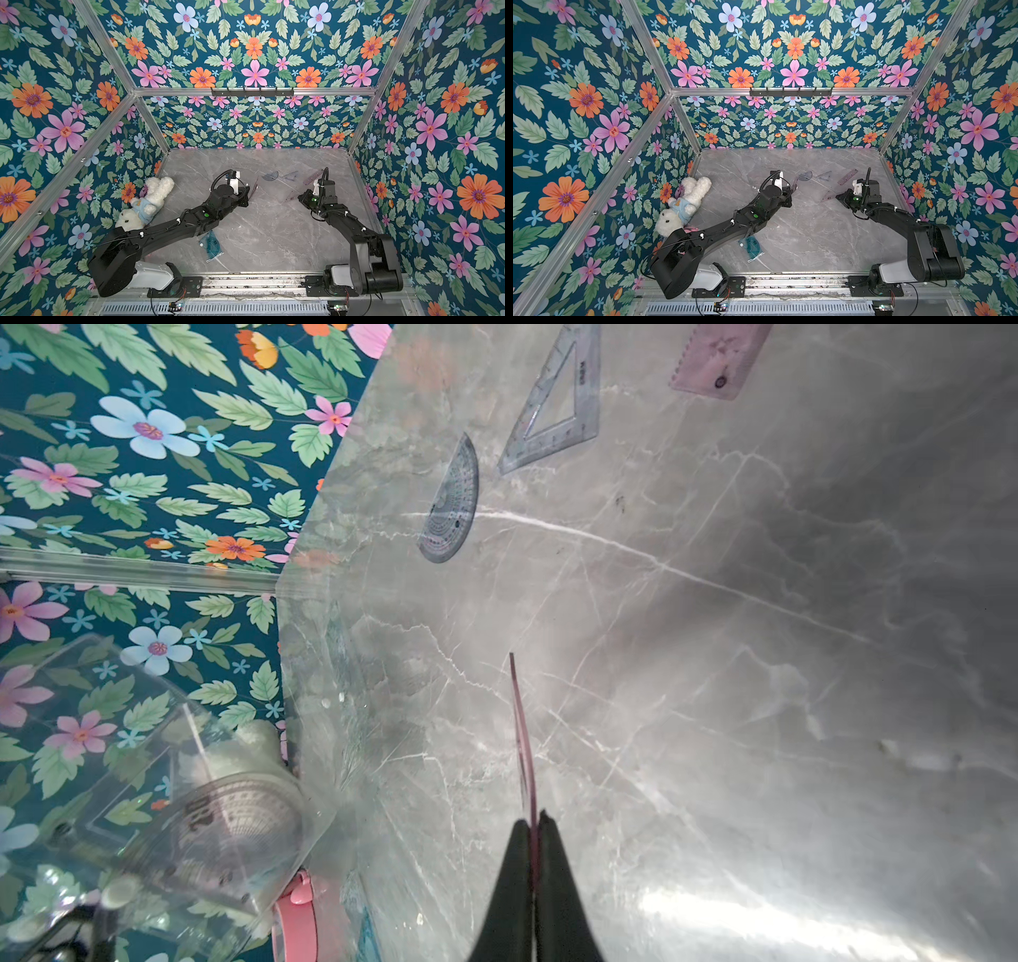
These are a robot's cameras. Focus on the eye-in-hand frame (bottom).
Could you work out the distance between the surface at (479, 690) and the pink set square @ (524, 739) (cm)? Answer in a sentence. It's about 5.3 centimetres.
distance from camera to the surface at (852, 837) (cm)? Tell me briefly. 11.7 centimetres or so.
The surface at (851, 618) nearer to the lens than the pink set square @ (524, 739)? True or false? true
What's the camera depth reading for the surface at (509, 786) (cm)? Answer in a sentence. I'd say 23.6 centimetres.
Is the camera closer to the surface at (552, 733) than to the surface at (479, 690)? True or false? true
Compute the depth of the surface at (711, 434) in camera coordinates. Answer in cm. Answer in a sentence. It's about 14.8 centimetres away.
